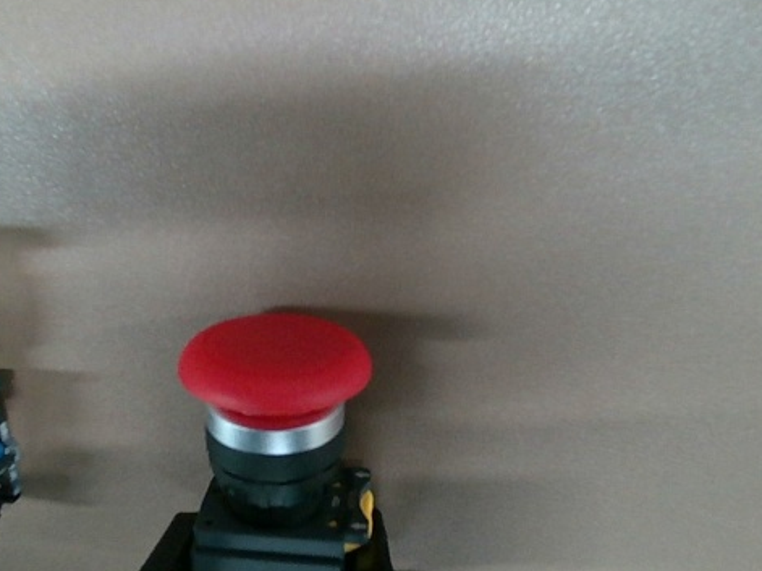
(1) How far should the jaws open to grab the red button at (274,369)? [centimeters]
Solution: ~3.9 centimetres
(2) distance camera the red button at (274,369)
[centimeters]
Solution: ~12.5 centimetres
